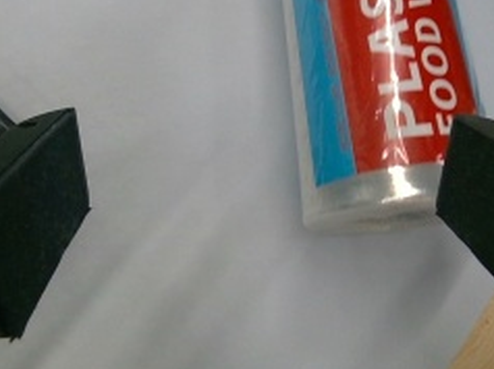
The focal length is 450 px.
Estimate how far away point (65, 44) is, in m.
0.201
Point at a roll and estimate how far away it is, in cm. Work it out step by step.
Position in the image: (374, 54)
Edge pixels: (290, 68), (464, 51)
Size in the image = √((464 - 290)² + (68 - 51)²) = 175 px
Actual size ≈ 5.2 cm
Depth = focal length · actual size / size in the image = 450 · 5.2 / 175 = 13.4 cm
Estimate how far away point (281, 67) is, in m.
0.193
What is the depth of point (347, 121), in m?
0.129
